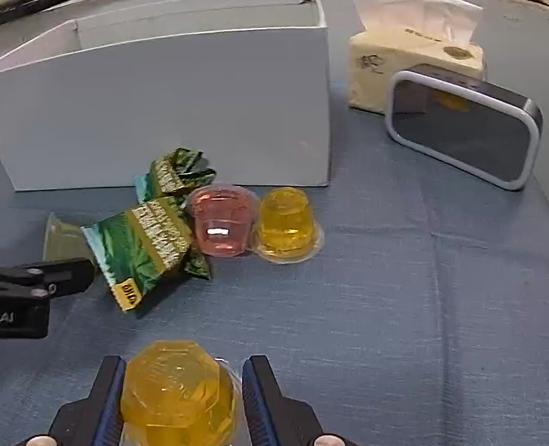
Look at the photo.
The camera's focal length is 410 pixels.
### Report the depth value at the spot at pixel (412, 293). In cm, please.
Roughly 22.8 centimeters

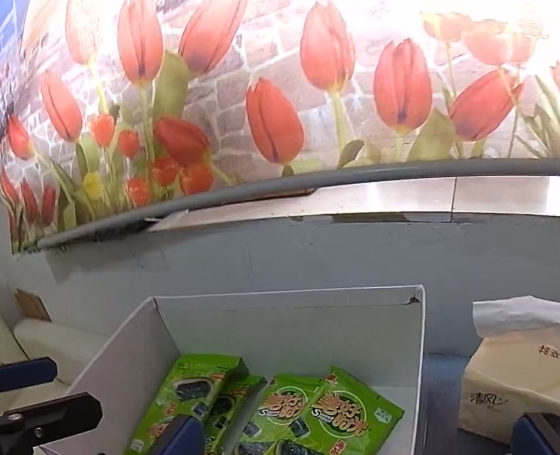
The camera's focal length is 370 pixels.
### Report the depth value at the spot at pixel (249, 299). In cm, please.
Roughly 34.1 centimeters

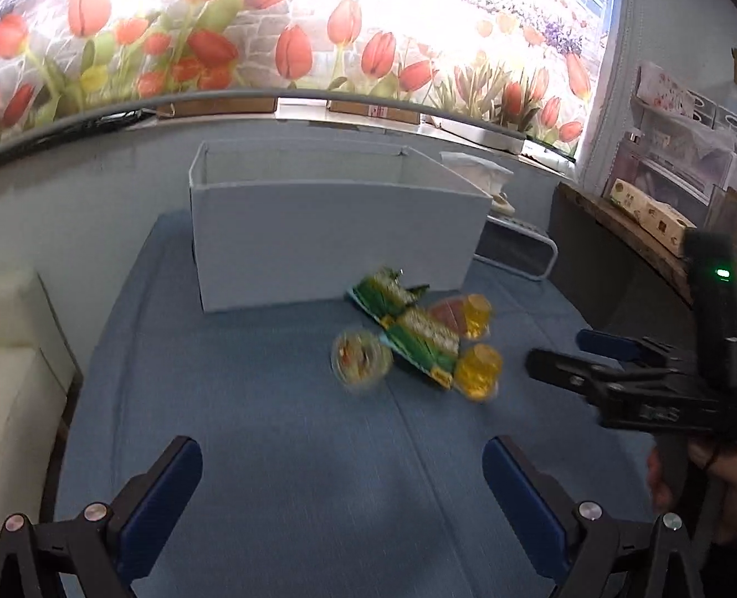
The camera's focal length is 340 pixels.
### Report the depth value at the spot at pixel (426, 247). In cm, please.
Roughly 34.0 centimeters

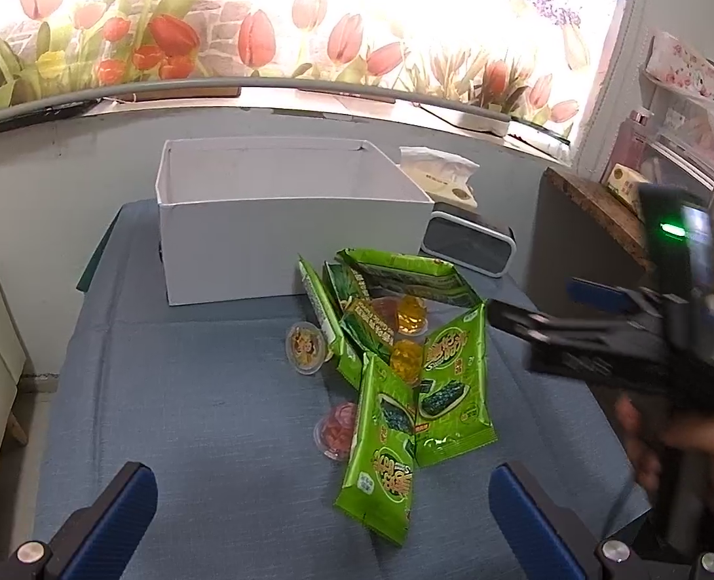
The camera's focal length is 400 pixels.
### Report the depth value at the spot at pixel (228, 8). In cm, please.
Roughly 49.0 centimeters

